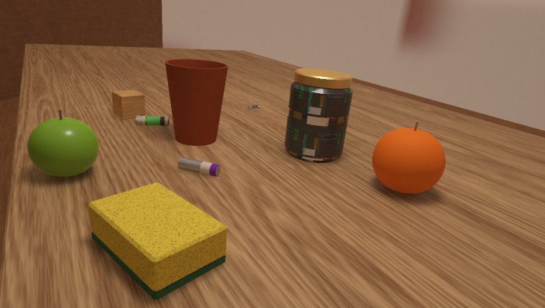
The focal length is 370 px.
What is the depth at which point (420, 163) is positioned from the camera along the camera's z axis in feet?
1.289

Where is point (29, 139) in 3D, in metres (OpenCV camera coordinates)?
(-0.246, -0.015, 0.370)

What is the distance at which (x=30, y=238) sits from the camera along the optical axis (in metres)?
0.293

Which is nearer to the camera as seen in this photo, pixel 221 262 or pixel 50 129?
pixel 221 262

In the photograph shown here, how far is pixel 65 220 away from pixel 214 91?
0.814 feet

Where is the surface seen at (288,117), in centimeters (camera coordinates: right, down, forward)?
(2.3, -5.0, 50.4)

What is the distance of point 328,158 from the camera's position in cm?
49.6

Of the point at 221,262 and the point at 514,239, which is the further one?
the point at 514,239

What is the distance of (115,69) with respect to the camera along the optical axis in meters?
1.018

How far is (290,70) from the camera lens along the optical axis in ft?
4.252

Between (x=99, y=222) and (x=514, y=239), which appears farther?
(x=514, y=239)

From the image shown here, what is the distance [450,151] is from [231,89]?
52.4 cm

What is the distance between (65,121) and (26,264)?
6.56 inches

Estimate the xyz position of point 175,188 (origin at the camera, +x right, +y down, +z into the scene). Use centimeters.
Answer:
(-10.5, 3.7, 39.5)

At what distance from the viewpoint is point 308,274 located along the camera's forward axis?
0.925 ft

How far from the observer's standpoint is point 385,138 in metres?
0.423

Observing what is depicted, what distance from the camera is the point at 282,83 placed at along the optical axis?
104.5cm

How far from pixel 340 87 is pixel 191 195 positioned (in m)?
0.231

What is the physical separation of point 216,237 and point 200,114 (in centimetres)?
26.4

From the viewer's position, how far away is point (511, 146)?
0.659 m

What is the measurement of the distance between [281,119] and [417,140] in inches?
12.75
